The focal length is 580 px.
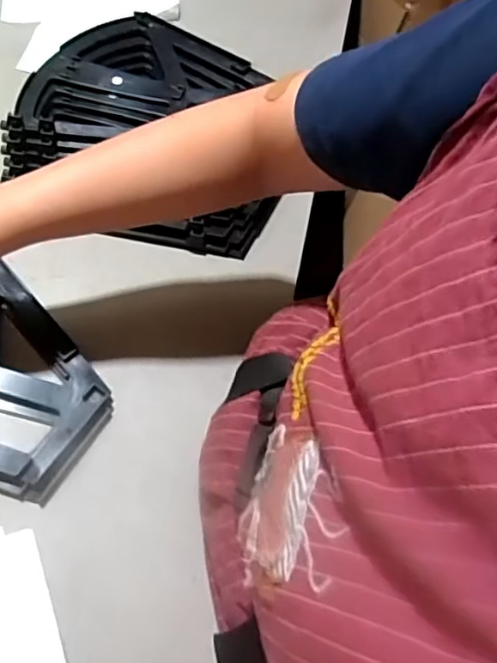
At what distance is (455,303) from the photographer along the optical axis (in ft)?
0.73

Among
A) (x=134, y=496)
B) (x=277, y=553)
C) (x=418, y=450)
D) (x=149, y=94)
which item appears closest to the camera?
(x=418, y=450)

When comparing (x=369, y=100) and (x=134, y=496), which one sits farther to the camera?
(x=134, y=496)

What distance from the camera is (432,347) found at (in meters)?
0.23

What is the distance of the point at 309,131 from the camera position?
337 millimetres

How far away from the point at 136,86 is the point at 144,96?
0.01m

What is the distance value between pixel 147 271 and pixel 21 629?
306mm

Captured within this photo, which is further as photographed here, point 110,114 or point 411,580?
point 110,114

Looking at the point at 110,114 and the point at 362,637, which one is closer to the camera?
the point at 362,637

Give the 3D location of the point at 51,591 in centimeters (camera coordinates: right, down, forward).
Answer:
(-14.6, 18.3, 41.9)

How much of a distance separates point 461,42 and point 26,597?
428 millimetres

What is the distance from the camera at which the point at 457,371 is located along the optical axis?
21.7cm

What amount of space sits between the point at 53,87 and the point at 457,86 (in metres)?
0.44

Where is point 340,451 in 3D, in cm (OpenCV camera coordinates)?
(3.3, 4.7, 26.9)

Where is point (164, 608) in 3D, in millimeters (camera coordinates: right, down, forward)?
(-68, 195, 444)

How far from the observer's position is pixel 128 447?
477 millimetres

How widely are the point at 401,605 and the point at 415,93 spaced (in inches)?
8.55

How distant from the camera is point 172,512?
0.47 meters

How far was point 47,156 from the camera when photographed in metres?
0.52

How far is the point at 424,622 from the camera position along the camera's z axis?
226mm

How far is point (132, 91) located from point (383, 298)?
423mm

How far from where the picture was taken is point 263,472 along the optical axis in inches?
13.07

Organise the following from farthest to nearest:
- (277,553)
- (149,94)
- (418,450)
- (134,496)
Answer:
1. (149,94)
2. (134,496)
3. (277,553)
4. (418,450)
